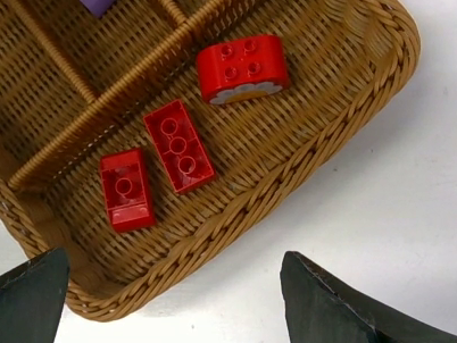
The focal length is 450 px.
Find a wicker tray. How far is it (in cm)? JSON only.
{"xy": [34, 89], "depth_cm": 37.6}
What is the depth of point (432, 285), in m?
0.320
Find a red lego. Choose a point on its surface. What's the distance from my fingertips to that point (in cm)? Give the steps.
Where the fingertips would meet: pixel (172, 262), depth ≈ 14.9 cm
Red lego: pixel (241, 69), depth ≈ 30.5 cm
Forward = object depth - fingertip depth = 30.5 - 14.9 = 15.6 cm
Right of the fingertips ≈ 4.1 cm
Down from the fingertips ≈ -11.2 cm
Total distance = √(forward² + right² + down²) = √(15.6² + 4.1² + (-11.2)²) = 19.6 cm
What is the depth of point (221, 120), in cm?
34.6
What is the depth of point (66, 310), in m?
0.372
